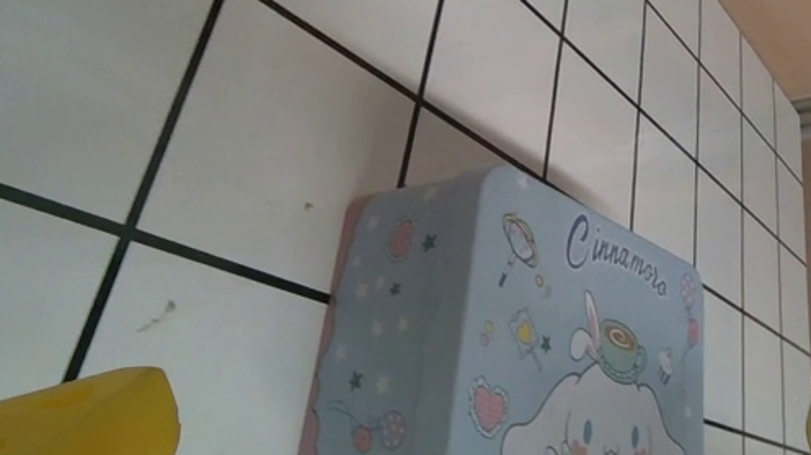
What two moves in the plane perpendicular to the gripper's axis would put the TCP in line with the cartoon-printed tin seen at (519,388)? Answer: Shift 10 millimetres right and 86 millimetres down.
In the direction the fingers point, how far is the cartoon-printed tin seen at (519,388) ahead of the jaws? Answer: The cartoon-printed tin: 85 millimetres.
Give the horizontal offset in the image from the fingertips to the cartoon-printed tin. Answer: Just about 10 millimetres right.
